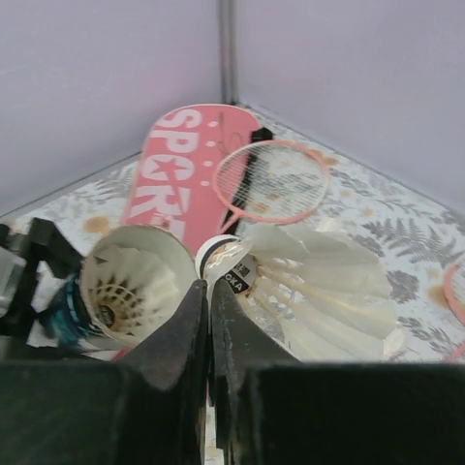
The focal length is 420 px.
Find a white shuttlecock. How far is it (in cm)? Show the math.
Position in the image: (139, 275)
Edges: (93, 320), (175, 238)
Apparent size = sqrt((175 - 93)^2 + (320 - 238)^2) = 116 px
Physical size: about 6.2 cm
Distance = focal length * physical size / apparent size = 420 * 6.2 / 116 = 22.4 cm
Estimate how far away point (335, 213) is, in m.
0.724
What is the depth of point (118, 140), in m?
0.937
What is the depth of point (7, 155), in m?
0.793
